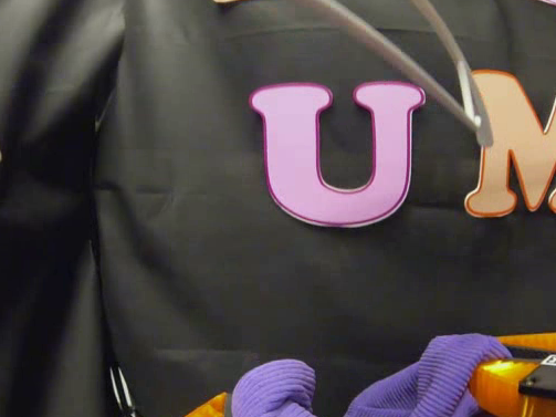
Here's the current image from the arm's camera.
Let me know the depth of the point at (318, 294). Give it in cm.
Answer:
Depth: 57.7 cm.
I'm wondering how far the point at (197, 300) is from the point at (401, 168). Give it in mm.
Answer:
About 441 mm, straight-line.
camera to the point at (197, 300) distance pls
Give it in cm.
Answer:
I'd say 60.9 cm.
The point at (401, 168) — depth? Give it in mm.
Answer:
It's 553 mm away.
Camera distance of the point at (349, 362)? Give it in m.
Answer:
Estimated at 0.558 m.
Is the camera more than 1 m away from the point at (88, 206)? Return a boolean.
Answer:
False
